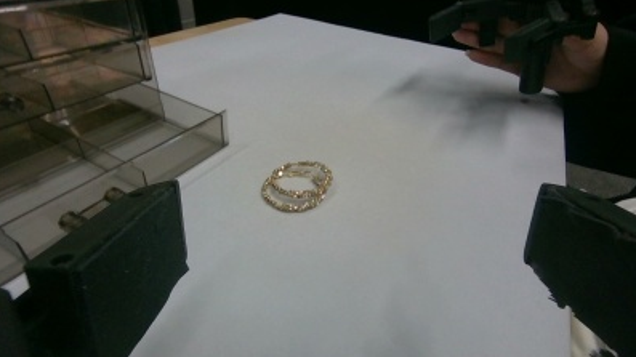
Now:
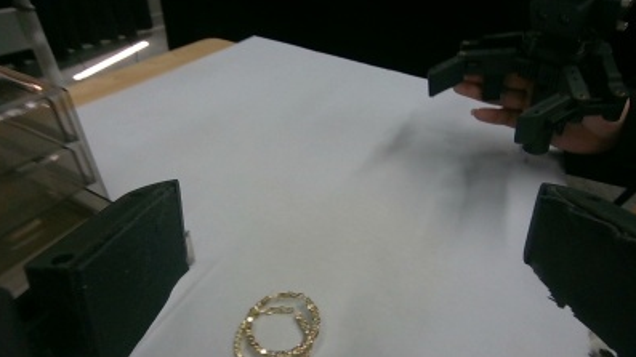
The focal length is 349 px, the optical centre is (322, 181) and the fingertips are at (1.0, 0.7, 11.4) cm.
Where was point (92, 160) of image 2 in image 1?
[151, 62]
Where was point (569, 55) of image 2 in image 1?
out of view
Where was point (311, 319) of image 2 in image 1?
[325, 177]
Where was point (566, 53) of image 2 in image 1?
out of view
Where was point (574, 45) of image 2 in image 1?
out of view
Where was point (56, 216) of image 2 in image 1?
[109, 110]
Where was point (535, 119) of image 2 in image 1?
[520, 39]
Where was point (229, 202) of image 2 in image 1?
[259, 112]
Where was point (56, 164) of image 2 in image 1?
[124, 54]
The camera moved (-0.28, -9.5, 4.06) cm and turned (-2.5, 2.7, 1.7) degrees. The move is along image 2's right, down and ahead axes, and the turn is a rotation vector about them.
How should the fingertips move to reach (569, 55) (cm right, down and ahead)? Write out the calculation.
In image 1: out of view, so can't triangulate
Estimated depth ≈ 26.8 cm
Right of the camera ≈ 19.2 cm
Down from the camera ≈ -9.8 cm
From the fingertips = (right, down, depth) - fingertips = (19.2, -9.8, 26.8) - (1.0, 0.7, 11.4) = (18.2, -10.5, 15.4) cm
Between the fingers? no
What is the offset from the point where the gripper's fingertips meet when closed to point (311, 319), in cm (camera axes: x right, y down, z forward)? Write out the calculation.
In image 1: (325, 177)
Lens distortion: small
Without the rotation = (325, 177) rotated by (2.5, -2.7, -1.7) degrees = (308, 162)
Parallax in y = 162 - 319 = -157 px
Pixels from centre = 162 - 181 = -19 px
Depth = (focal length × move down - pixels from centre × move ahead) / parallax = (349 × (-9.5) - (-19) × 4.06) / (-157) = (-3315.5 - (-77.14)) / (-157) = -3238.36 / (-157) = 20.6 cm
Right of the camera = (x - centre x) × depth / focal length = (311 - 322) × 20.6 / 349 = -0.6 cm
Down from the camera = (y - centre y) × depth / focal length = (319 - 181) × 20.6 / 349 = 8.1 cm
From the fingertips = (right, down, depth) - fingertips = (-0.6, 8.1, 20.6) - (1.0, 0.7, 11.4) = (-1.6, 7.4, 9.2) cm
Between the fingers? no
